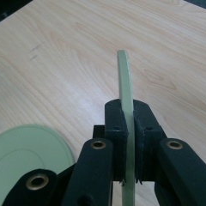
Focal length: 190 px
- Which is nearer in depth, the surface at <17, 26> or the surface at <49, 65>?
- the surface at <49, 65>
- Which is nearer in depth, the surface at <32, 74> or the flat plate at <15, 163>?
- the flat plate at <15, 163>
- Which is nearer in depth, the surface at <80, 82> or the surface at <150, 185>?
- the surface at <150, 185>
